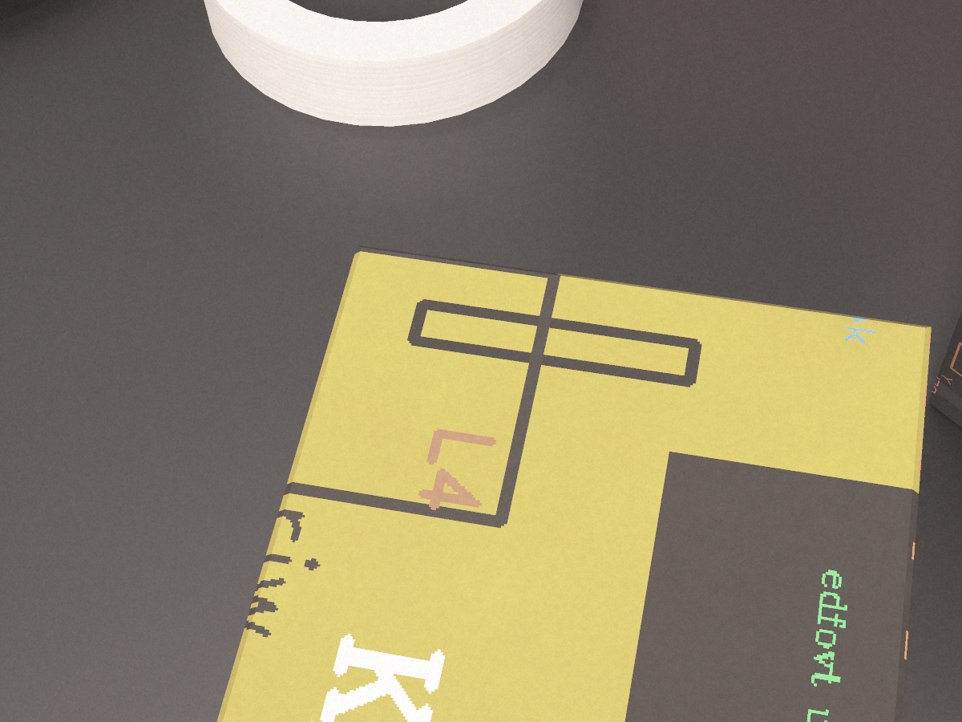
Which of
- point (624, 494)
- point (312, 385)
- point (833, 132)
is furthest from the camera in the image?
point (833, 132)

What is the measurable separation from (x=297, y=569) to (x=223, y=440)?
19.3cm

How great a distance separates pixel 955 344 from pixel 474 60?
13.4 cm

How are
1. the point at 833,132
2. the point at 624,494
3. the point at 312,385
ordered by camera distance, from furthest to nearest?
1. the point at 833,132
2. the point at 312,385
3. the point at 624,494

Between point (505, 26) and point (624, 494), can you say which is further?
point (505, 26)

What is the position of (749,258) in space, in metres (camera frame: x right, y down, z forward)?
(0.063, -0.024, 0.388)

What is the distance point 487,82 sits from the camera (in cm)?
41.0

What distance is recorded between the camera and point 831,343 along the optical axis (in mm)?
192

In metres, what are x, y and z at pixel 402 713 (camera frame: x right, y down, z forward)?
(-0.008, 0.036, 0.171)

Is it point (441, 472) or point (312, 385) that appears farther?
point (312, 385)

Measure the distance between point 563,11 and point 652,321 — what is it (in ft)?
0.775

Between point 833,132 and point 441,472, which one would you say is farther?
point 833,132

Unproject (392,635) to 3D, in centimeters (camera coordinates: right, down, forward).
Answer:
(-0.9, 2.9, 17.5)

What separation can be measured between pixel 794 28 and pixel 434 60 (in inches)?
3.80

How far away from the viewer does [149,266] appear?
0.395m

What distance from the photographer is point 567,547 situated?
0.180m

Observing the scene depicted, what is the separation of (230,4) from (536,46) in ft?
0.249

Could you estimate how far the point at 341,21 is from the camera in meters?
0.401

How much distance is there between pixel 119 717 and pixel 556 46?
198mm

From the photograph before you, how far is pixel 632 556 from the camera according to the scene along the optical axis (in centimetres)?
17.9

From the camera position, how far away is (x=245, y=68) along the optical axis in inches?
16.50

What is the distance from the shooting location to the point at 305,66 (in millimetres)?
401

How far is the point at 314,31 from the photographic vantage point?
0.399 m
